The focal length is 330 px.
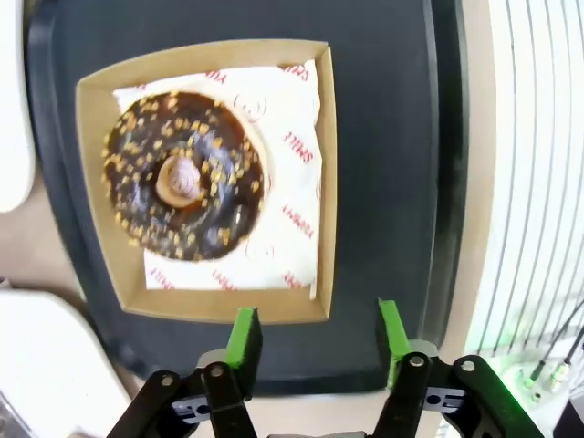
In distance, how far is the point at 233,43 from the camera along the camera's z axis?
0.444 feet

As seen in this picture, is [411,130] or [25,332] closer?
[411,130]

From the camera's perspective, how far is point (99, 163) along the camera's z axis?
162mm

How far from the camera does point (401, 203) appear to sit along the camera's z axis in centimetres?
18.7

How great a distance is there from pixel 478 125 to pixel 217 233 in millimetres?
156

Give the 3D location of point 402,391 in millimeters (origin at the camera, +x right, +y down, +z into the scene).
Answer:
(31, 47, 82)

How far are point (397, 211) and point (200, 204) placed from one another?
112 mm

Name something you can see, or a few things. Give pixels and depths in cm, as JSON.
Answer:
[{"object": "brown holder", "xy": [101, 237], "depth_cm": 17.2}]

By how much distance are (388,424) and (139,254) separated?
181 millimetres

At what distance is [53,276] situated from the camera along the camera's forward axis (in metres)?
0.228

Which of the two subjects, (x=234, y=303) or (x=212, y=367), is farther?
(x=234, y=303)

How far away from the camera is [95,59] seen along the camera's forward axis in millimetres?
162

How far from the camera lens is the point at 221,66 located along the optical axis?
6.03 inches

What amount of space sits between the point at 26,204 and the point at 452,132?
0.306 meters

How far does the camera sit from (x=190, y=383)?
99 millimetres

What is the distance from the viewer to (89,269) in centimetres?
21.7

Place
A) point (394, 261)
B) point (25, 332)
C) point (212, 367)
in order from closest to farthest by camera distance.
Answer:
point (212, 367) < point (394, 261) < point (25, 332)

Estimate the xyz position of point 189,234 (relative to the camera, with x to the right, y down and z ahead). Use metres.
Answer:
(-0.050, 0.005, 0.156)
